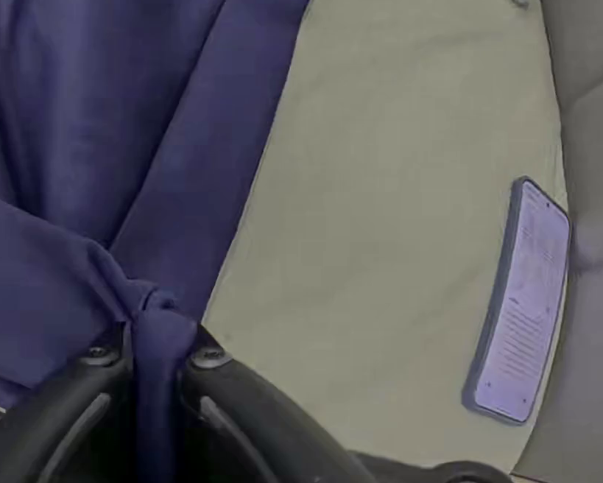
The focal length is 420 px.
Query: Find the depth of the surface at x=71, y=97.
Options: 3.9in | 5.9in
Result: 5.9in
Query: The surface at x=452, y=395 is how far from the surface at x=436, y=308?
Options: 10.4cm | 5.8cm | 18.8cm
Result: 5.8cm
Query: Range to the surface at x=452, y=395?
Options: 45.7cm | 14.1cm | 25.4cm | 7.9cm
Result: 25.4cm
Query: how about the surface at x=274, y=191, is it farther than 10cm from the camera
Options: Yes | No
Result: Yes
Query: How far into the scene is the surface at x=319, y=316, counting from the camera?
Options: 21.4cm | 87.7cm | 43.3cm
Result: 21.4cm
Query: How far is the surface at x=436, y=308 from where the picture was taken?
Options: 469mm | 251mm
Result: 251mm
